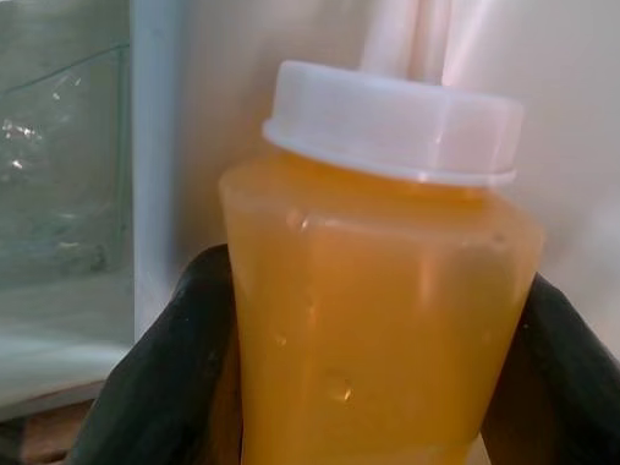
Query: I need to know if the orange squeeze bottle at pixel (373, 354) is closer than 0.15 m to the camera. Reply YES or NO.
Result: YES
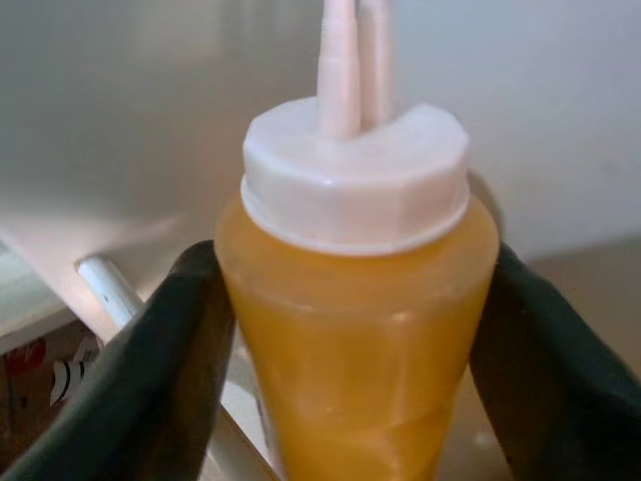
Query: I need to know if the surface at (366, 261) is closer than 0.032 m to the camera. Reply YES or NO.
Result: NO
